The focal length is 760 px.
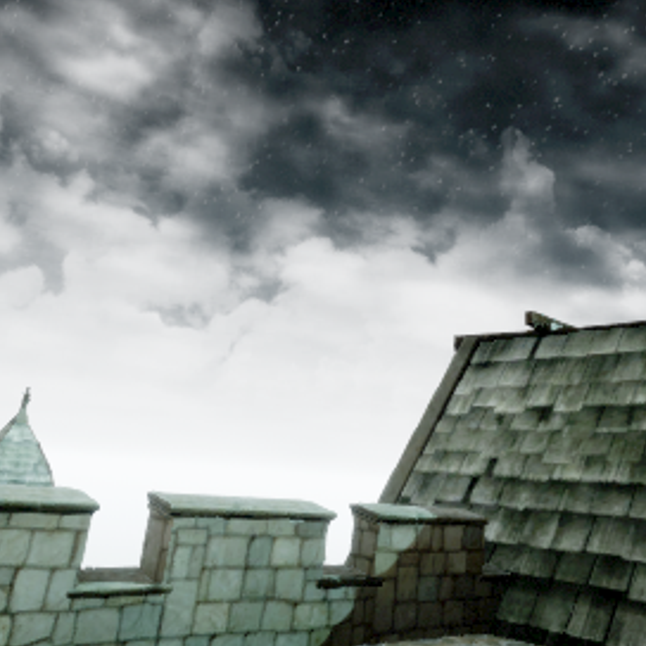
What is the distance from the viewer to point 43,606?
8.72m

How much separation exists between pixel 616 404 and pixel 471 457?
3.21 meters

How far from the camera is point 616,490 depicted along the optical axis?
12.5 m

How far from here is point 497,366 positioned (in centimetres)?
1707

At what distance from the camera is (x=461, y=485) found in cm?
1522

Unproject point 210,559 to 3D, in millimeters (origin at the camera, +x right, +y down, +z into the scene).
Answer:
(-1197, 2683, 9802)

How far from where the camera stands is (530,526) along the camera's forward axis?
1330cm

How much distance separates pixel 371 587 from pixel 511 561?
312 centimetres

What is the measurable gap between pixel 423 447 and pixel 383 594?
227 inches

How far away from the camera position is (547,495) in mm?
13491

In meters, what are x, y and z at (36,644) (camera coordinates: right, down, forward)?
(-2.69, 3.08, 8.67)

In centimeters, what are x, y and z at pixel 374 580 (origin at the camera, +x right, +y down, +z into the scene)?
(83, 347, 1119)

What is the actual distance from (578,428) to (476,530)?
304 centimetres

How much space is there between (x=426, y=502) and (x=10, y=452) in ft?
93.8

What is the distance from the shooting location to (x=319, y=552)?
10727 millimetres

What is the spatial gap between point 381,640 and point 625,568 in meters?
3.74

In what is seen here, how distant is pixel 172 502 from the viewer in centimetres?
972

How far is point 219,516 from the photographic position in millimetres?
9937
